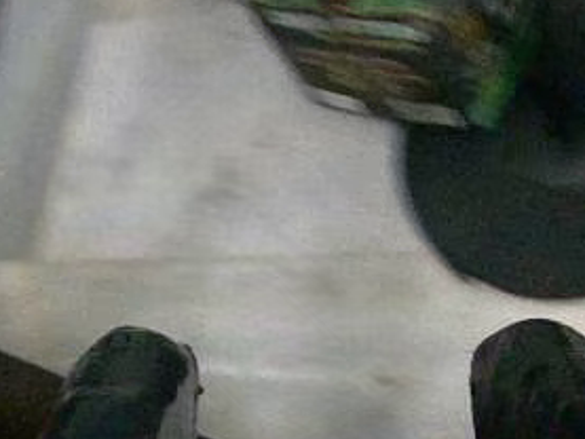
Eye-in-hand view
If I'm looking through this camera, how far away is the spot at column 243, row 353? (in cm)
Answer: about 72.3 cm
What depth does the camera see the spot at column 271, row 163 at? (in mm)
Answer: about 784 mm
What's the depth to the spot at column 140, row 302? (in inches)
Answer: about 31.0 in
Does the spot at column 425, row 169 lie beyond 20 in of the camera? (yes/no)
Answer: yes
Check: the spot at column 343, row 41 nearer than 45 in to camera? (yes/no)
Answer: yes
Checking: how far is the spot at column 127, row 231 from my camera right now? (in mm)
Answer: about 820 mm
